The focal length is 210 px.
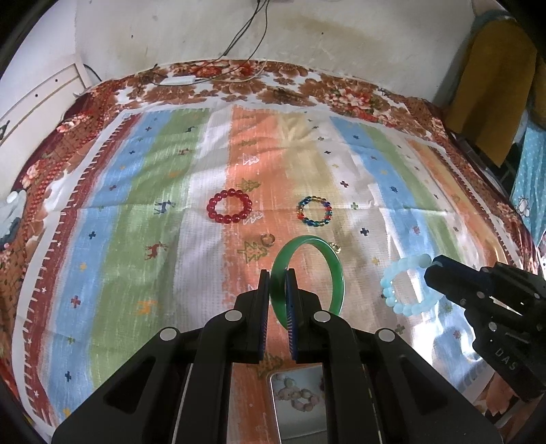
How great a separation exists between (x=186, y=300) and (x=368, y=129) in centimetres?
71.7

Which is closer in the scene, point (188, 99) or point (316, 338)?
point (316, 338)

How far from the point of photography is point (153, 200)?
0.307m

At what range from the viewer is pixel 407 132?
0.730 metres

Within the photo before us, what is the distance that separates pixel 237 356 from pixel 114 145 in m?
0.571

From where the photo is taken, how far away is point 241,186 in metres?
0.362

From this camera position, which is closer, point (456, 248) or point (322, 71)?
point (456, 248)

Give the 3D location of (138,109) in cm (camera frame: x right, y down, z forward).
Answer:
(-45.5, -38.3, 50.1)

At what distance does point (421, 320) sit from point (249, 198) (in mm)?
347

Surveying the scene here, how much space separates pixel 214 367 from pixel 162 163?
1.364 ft

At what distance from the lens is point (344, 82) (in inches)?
30.67

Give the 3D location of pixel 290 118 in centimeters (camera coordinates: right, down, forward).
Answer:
(4.1, -31.1, 55.3)

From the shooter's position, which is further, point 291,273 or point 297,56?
point 297,56

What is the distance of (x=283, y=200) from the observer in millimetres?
356

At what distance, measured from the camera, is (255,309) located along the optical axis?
84 millimetres

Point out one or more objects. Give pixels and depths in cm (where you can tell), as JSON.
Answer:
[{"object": "red bead bracelet", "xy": [229, 208]}, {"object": "bed", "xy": [102, 239], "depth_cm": 24.7}, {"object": "multicoloured bead bracelet", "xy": [314, 216]}, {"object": "green bangle", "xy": [336, 273]}]

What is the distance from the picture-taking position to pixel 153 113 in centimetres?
49.3

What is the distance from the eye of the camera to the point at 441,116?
792 millimetres
